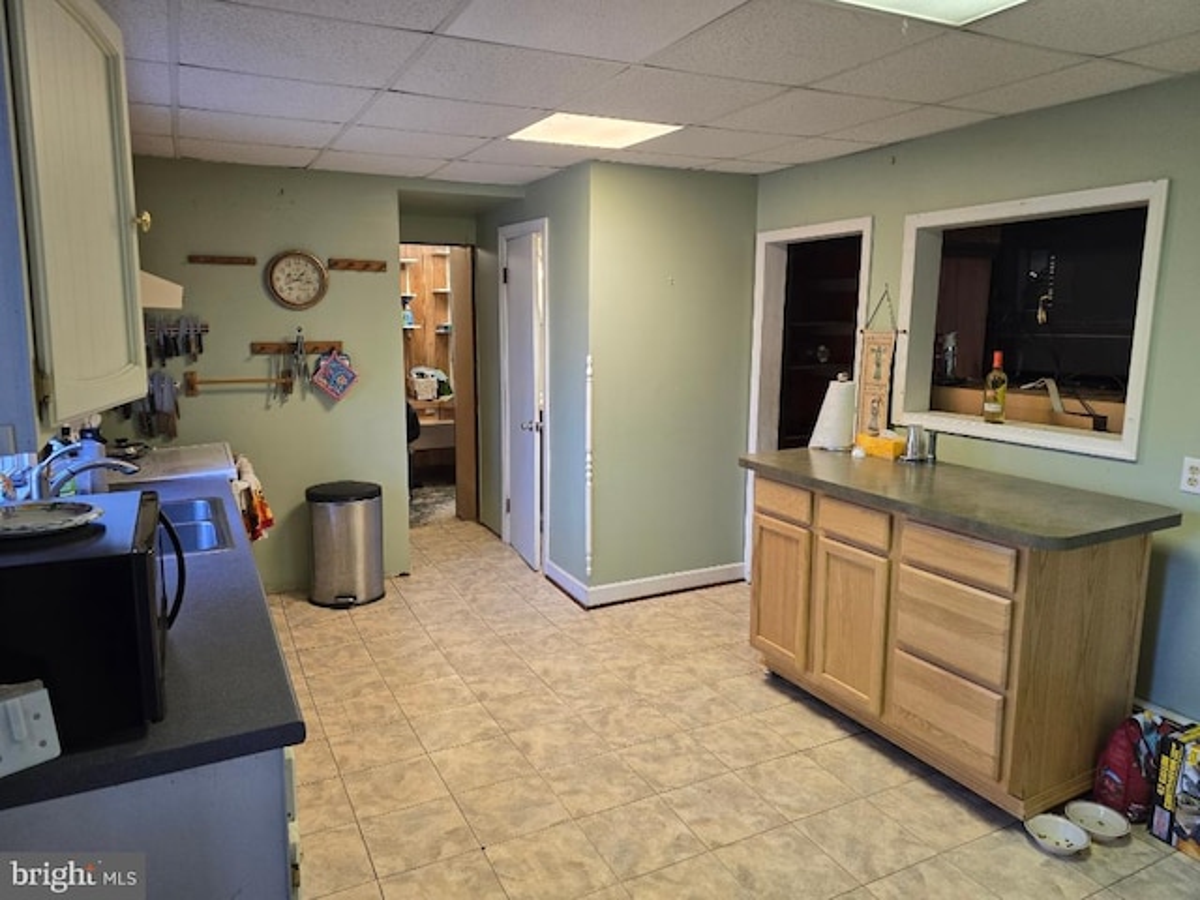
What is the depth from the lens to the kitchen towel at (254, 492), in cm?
354.9
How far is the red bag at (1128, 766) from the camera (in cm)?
252.9
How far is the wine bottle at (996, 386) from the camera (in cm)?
329.5
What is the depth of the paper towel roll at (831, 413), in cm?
371.1
